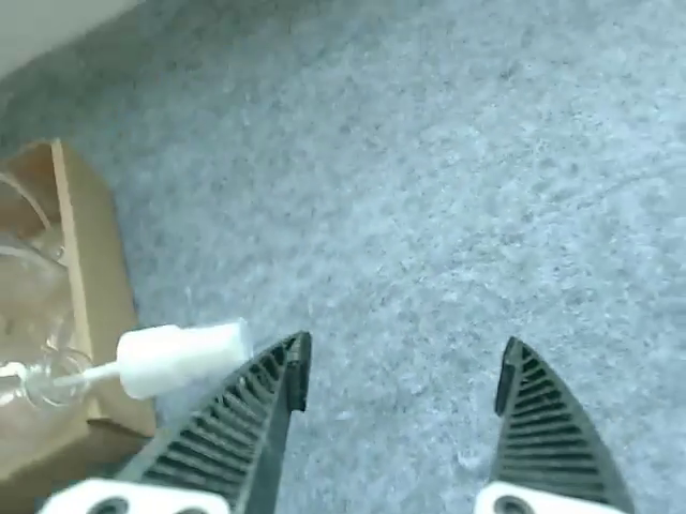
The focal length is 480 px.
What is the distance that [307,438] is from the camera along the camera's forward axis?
19.0cm

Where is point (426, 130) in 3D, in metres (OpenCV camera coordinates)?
(0.036, -0.065, 0.246)

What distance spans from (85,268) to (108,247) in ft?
0.114

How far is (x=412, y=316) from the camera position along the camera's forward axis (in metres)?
0.202

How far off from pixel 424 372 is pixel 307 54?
20.7cm

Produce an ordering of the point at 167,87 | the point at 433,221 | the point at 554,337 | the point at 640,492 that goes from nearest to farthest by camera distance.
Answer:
the point at 640,492, the point at 554,337, the point at 433,221, the point at 167,87

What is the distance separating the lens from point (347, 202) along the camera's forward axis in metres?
0.236

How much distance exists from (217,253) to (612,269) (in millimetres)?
178

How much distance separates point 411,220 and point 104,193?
17.0 centimetres

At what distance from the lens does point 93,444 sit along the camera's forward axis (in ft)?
0.591

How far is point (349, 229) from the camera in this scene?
0.229 metres

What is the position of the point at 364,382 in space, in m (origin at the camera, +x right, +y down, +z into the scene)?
(0.004, 0.050, 0.194)

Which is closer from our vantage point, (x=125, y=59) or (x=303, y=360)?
(x=303, y=360)

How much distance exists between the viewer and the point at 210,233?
248 millimetres

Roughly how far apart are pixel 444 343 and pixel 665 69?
6.71 inches

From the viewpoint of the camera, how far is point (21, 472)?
6.80 inches

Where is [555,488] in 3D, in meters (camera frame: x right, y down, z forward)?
(0.032, 0.037, 0.078)

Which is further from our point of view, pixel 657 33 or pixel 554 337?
pixel 657 33

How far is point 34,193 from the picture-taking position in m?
0.255

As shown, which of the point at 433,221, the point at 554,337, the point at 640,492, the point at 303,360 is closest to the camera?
the point at 303,360

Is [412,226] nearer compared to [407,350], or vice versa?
[407,350]

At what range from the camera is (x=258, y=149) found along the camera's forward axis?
0.268 metres

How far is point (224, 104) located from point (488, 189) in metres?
0.168
